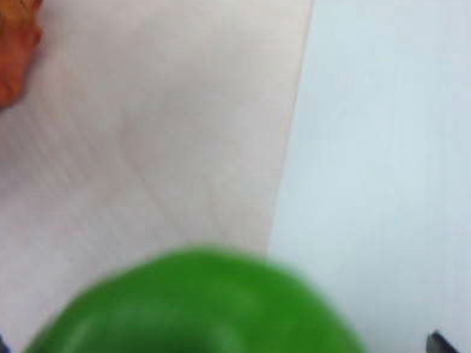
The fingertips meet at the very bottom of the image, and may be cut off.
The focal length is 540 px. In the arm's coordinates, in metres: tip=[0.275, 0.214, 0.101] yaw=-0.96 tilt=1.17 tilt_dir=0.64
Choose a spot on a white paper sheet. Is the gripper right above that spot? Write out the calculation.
White paper sheet: at (460, 196)
Spot straight below the gripper: (220, 350)
Error right in the image ≈ 0.070 m
Error up in the image ≈ 0.067 m
Image right, in the arm's axes = (cos(yaw), sin(yaw)) = (cos(-0.96), sin(-0.96)) = (0.574, -0.819)
Image up, in the arm's axes = (-sin(yaw), cos(yaw)) = (0.819, 0.574)
Move = error right × image right + error up × image up = 0.070 × (0.574, -0.819) + 0.067 × (0.819, 0.574) = (0.095, -0.019) m
New position = tip + move = (0.275, 0.214) + (0.095, -0.019) = (0.370, 0.195) m
Distance to move = √(0.095² + (-0.019)²) = 0.097 m
Lined up (within 0.02 m)? 0.097 ≥ 0.02, so no
